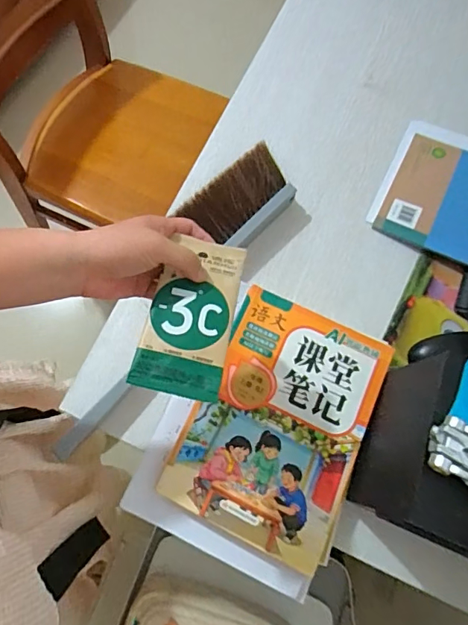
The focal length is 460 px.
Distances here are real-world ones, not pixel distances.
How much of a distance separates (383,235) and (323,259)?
0.309 ft

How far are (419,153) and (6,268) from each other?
2.023 ft

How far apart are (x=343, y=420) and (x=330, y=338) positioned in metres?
0.09

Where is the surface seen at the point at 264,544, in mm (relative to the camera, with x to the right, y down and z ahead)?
(30, 238, 520)

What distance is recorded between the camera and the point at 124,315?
0.60 metres

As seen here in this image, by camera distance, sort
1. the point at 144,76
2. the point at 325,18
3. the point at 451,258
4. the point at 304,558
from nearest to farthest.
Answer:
the point at 304,558, the point at 451,258, the point at 325,18, the point at 144,76

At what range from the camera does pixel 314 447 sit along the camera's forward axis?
0.55 metres

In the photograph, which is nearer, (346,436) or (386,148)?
(346,436)

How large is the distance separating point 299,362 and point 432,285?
0.23 meters

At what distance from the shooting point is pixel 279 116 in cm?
71.2

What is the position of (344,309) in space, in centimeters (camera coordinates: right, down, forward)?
(14.7, -0.7, 63.0)

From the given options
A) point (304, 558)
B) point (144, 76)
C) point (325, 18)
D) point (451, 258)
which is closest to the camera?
point (304, 558)

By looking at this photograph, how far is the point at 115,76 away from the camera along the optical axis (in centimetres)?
109.3

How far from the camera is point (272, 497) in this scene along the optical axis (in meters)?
0.53

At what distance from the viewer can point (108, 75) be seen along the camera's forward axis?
3.581 ft

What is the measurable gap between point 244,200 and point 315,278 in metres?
0.14

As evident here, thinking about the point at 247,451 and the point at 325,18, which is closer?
the point at 247,451

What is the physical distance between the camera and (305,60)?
734mm

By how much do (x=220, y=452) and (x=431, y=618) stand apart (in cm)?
57.5

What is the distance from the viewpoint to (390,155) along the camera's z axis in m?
0.70

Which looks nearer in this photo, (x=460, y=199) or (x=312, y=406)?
(x=312, y=406)

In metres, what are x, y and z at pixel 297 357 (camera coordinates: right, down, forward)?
(0.075, 0.051, 0.567)

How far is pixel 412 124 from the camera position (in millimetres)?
708
